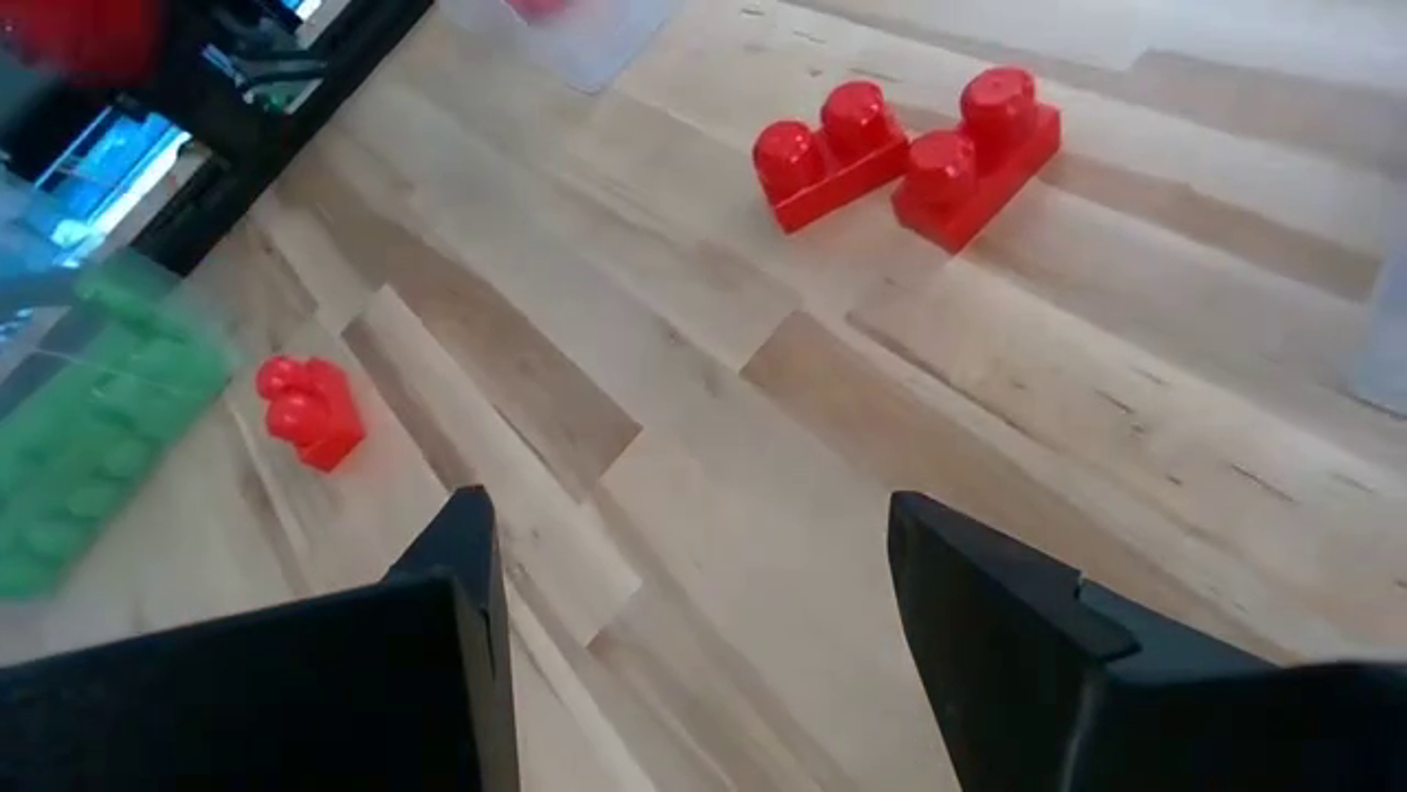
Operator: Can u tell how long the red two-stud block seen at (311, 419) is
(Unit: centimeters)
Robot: 6.3 centimeters.
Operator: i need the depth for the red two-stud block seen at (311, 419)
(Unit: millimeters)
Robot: 367 millimeters.
